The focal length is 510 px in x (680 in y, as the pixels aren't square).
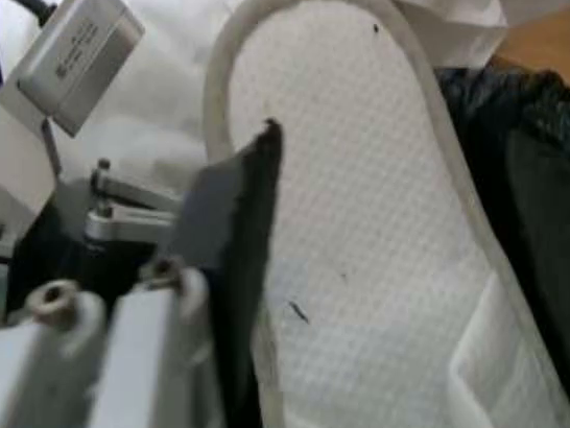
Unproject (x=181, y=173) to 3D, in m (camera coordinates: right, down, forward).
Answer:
(-0.104, -0.032, 0.538)

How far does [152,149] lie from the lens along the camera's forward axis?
53.1cm

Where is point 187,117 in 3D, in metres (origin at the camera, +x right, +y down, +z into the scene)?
(-0.098, -0.075, 0.535)

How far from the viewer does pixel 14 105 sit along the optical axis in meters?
0.30

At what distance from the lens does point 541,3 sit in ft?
2.23

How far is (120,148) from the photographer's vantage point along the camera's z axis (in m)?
0.52

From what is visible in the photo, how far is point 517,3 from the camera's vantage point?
670 mm

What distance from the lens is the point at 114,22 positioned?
309 millimetres

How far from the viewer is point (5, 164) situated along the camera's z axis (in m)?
0.28

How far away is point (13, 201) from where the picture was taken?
0.28 metres

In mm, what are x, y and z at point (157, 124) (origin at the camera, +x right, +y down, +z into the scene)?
(-127, -69, 531)

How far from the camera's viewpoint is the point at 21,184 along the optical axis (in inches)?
11.06
